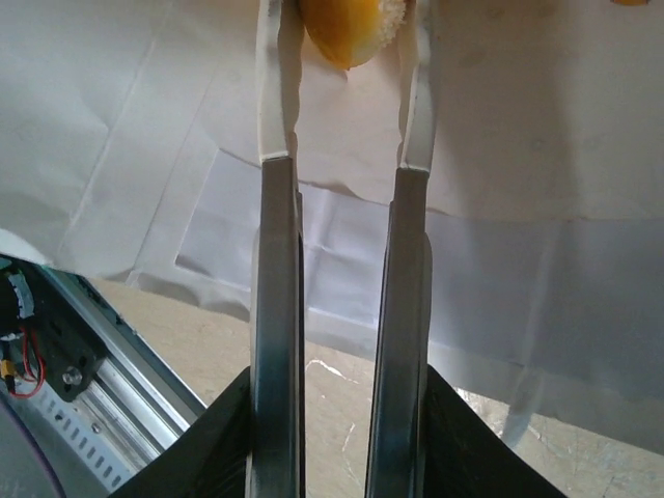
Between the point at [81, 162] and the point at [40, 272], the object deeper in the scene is the point at [40, 272].
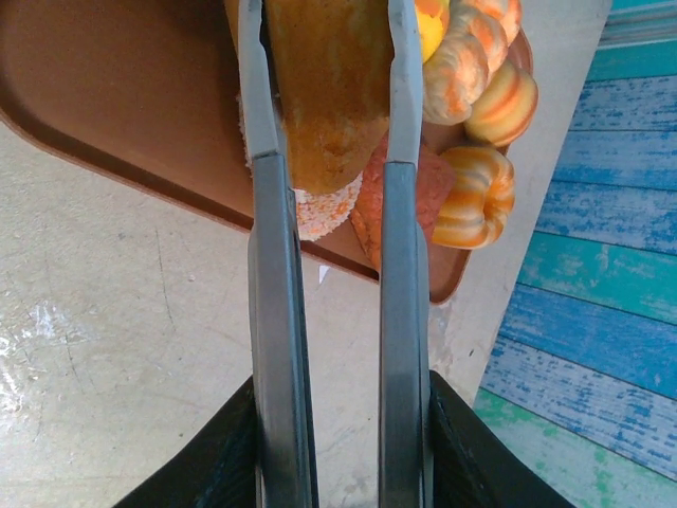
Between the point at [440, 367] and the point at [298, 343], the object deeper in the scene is the point at [440, 367].
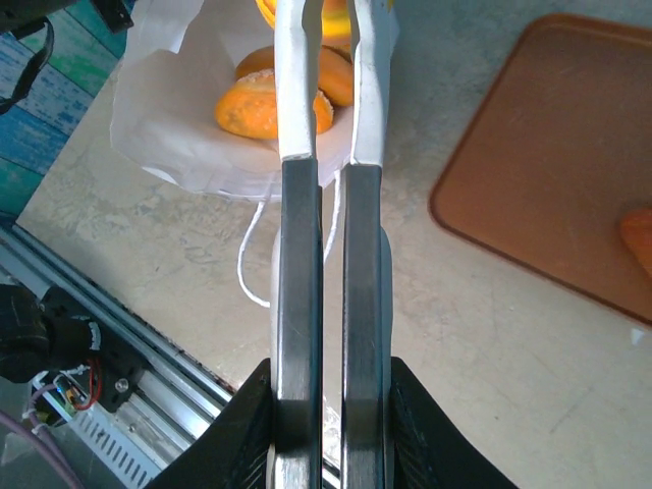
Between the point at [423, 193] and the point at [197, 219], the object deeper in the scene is the point at [197, 219].
